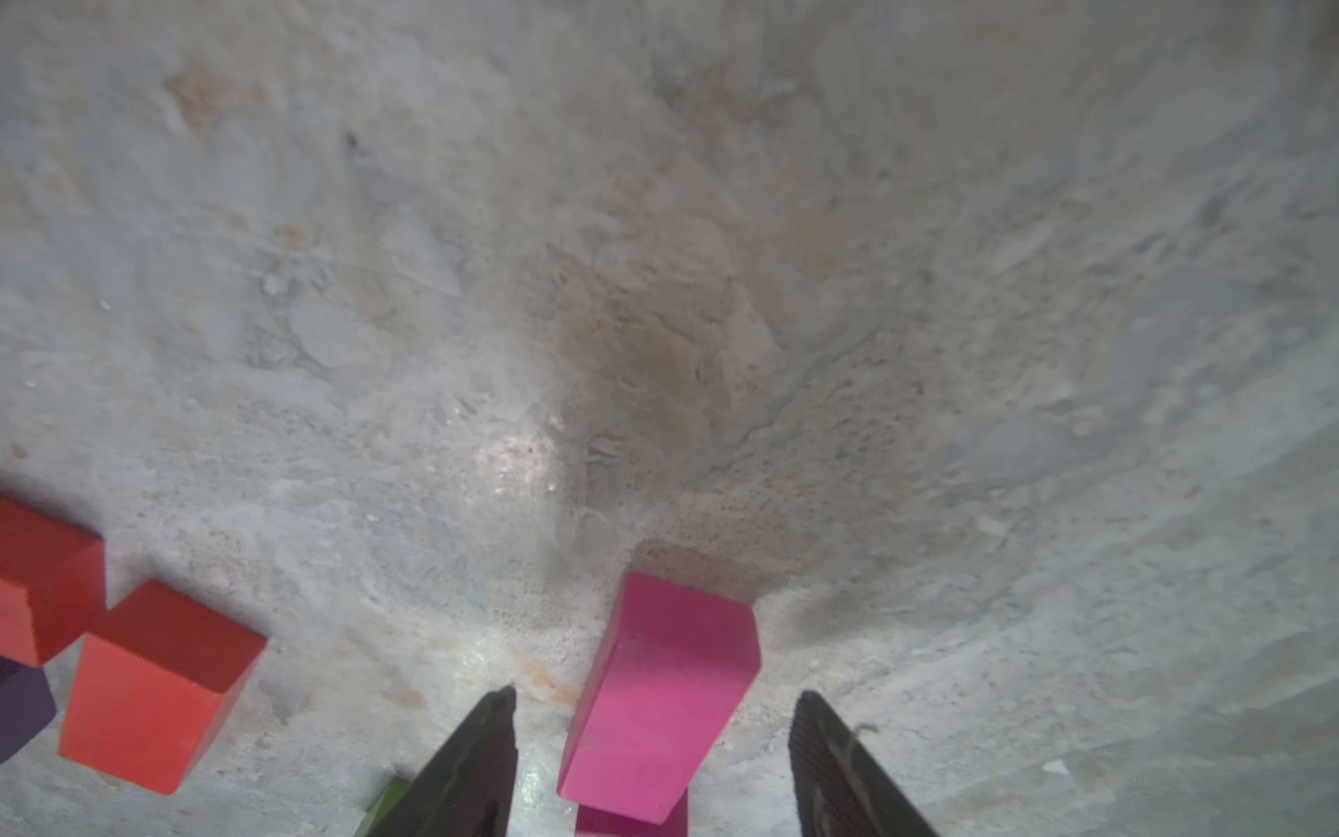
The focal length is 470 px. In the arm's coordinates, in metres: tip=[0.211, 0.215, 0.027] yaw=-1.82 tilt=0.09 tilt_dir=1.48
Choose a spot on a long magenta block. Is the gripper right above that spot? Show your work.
Long magenta block: at (658, 695)
Where the gripper would land: (655, 697)
Error right in the picture: about 0.001 m
Error up in the picture: about 0.001 m
Picture right, in the arm's axes = (cos(yaw), sin(yaw)) = (cos(-1.82), sin(-1.82)) = (-0.247, -0.969)
Picture up, in the arm's axes = (-sin(yaw), cos(yaw)) = (0.969, -0.247)
Move = error right * picture right + error up * picture up = 0.001 * (-0.247, -0.969) + 0.001 * (0.969, -0.247) = (0.001, -0.001) m
New position = tip + move = (0.211, 0.215) + (0.001, -0.001) = (0.212, 0.214) m
Length of the move = sqrt(0.001^2 + (-0.001)^2) = 0.001 m
Lined up (within 0.02 m)? 0.001 < 0.02, so yes
